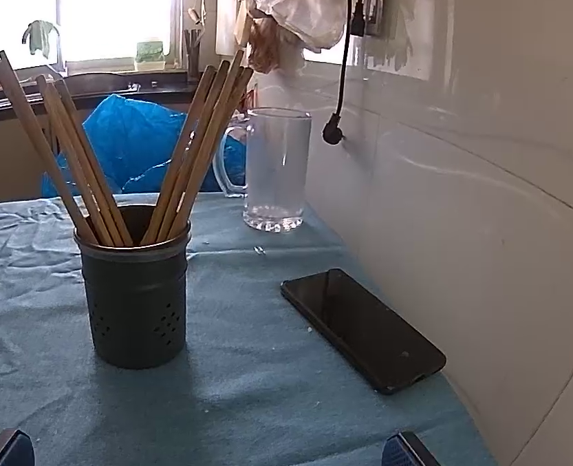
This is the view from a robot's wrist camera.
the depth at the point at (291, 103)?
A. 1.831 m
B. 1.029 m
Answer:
B.
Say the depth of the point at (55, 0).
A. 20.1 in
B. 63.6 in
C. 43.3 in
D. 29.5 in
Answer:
B.
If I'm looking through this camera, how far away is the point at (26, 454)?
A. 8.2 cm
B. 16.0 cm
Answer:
A.
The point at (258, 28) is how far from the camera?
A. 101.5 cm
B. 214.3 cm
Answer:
A.
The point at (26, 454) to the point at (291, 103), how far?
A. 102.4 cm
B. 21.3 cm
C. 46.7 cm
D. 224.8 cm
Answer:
A.
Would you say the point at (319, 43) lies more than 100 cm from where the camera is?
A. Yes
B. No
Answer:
B.
